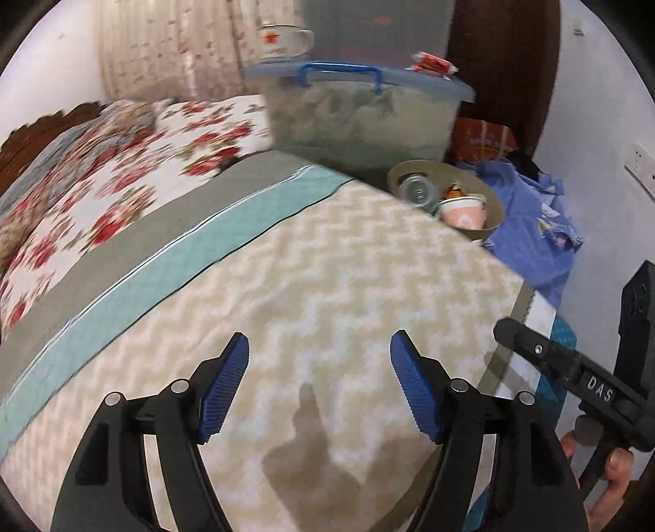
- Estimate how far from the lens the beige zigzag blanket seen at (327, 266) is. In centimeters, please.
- Around 24.8 cm.
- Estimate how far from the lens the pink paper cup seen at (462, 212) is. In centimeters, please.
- Around 35.4 cm.
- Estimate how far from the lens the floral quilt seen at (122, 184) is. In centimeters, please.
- Around 58.9 cm.
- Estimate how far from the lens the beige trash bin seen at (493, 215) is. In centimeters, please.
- Around 34.8 cm.
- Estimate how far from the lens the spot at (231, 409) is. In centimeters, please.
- Around 15.7 cm.
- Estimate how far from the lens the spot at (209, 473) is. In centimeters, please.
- Around 12.2 cm.
